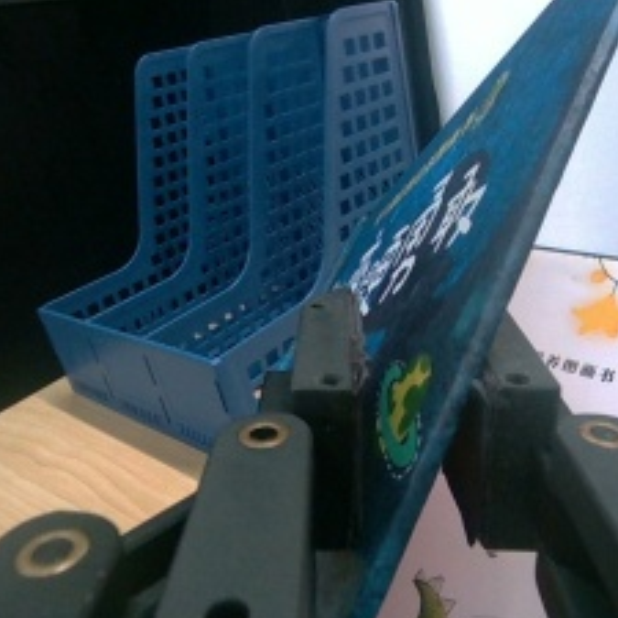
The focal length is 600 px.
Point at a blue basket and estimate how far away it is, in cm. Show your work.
Position in the image: (273, 130)
Endpoints: (139, 417), (316, 21)
Span in pixels = sqrt((316 - 139)^2 + (417 - 21)^2) = 434 px
Actual span: about 36.8 cm
Depth = focal length * actual span / span in pixels = 600 * 36.8 / 434 = 50.9 cm
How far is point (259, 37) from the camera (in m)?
0.473
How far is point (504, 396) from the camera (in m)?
0.073
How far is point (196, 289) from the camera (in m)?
0.562
